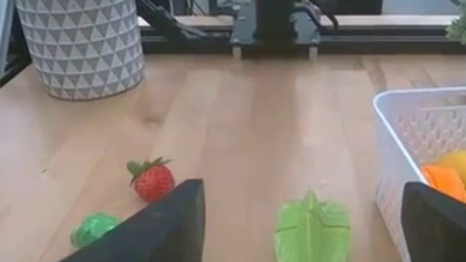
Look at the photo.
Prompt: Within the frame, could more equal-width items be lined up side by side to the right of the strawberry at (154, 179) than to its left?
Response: Yes

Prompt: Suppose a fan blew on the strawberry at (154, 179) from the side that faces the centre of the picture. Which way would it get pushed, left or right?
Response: Left

